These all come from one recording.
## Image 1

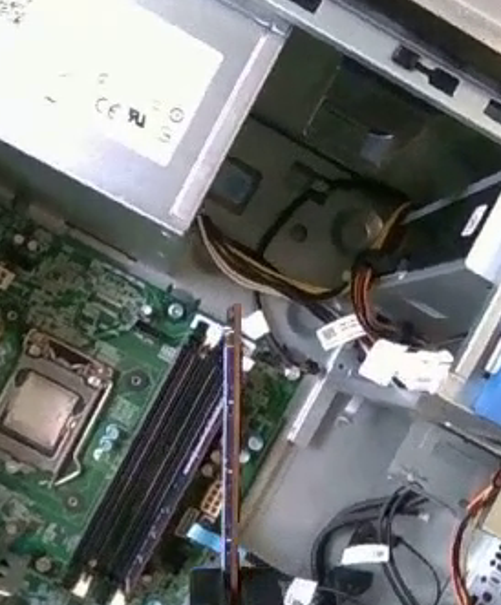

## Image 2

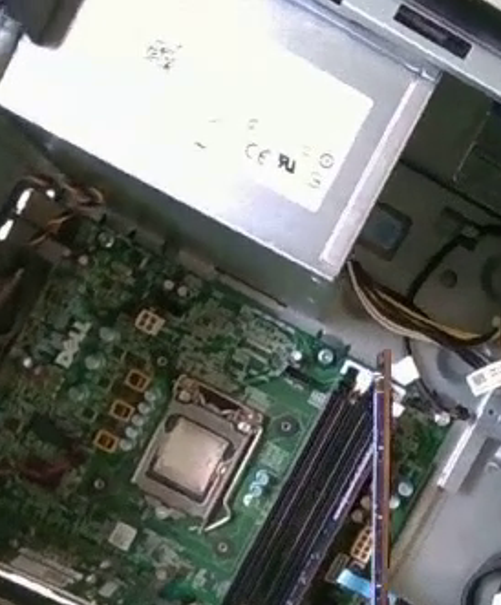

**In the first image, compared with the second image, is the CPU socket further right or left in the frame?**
left

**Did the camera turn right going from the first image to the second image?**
no

